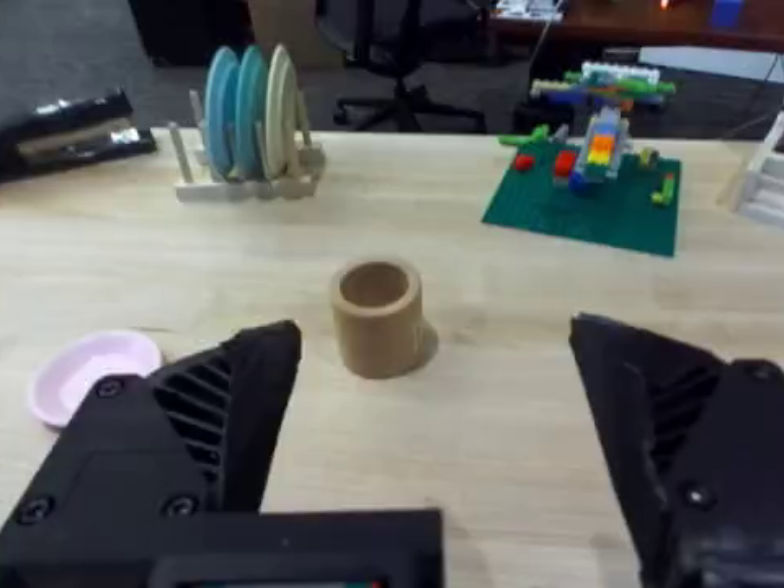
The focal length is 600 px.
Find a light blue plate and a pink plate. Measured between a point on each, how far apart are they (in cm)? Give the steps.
Light blue plate: pixel (222, 75), depth ≈ 50.0 cm
Pink plate: pixel (115, 351), depth ≈ 40.3 cm
Gap across the image ≈ 22.4 cm
Depth gap = 50.0 - 40.3 = 9.7 cm
Straight-line distance = √(gap across the image² + depth gap²) = √(22.4² + 9.7²) = 24.4 cm
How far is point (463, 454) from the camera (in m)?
0.347
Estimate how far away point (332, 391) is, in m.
0.384
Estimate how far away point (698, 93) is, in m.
2.717
